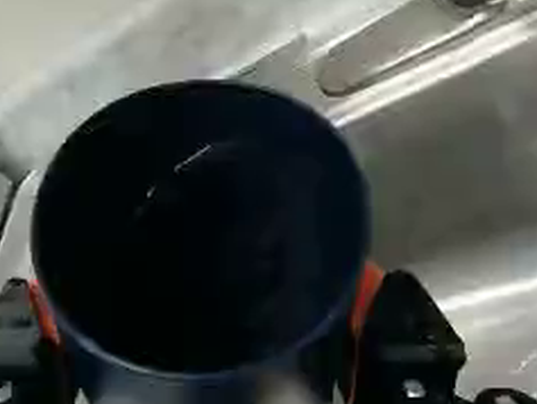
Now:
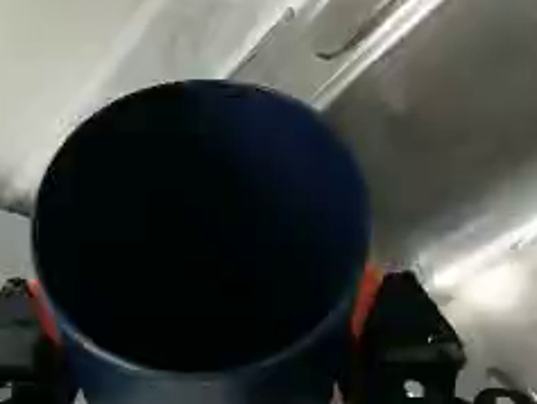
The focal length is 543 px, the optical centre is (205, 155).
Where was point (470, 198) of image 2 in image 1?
[413, 261]
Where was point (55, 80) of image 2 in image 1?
[49, 31]
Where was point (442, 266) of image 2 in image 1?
hidden
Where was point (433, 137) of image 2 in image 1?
[401, 196]
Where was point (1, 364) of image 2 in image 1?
on the gripper
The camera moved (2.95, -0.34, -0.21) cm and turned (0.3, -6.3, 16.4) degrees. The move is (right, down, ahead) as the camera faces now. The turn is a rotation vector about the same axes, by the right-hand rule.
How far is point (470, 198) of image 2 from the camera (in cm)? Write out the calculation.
Match in image 1: (413, 261)
Lens distortion: small
Without the rotation = (413, 261) rotated by (-0.3, 6.3, -16.4) degrees = (508, 194)
Shift in x = 508 - 470 = 38 px
Pixels from centre = 508 - 205 = 303 px
Depth = (focal length * move right - pixels from centre * move ahead) / shift = (543 * 2.95 - 303 * (-0.21)) / 38 = (1601.85 - (-63.63)) / 38 = 1665.48 / 38 = 43.8 cm
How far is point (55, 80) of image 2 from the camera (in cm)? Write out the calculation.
Match in image 1: (49, 31)
Lens distortion: small
Without the rotation = (49, 31) rotated by (-0.3, 6.3, -16.4) degrees = (84, 77)
Shift in x = 84 - 55 = 29 px
Pixels from centre = 84 - 205 = -121 px
Depth = (focal length * move right - pixels from centre * move ahead) / shift = (543 * 2.95 - (-121) * (-0.21)) / 29 = (1601.85 - 25.41) / 29 = 1576.44 / 29 = 54.4 cm
